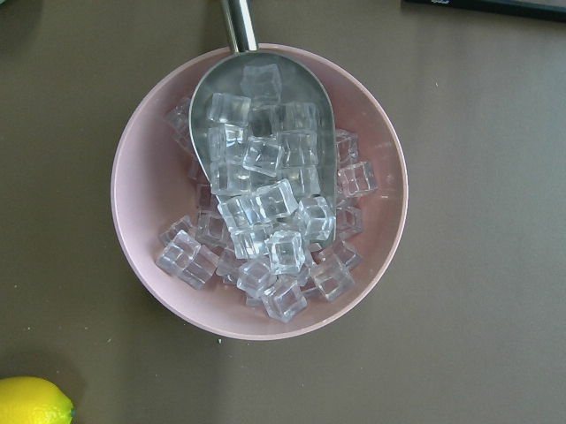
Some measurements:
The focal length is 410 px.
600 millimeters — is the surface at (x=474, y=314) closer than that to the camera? yes
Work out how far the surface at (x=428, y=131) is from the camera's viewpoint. 375 millimeters
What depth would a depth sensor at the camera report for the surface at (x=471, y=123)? 376 millimeters
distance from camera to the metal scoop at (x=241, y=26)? 253 millimeters
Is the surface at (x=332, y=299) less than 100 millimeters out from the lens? no
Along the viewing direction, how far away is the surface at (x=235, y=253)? 288 millimeters
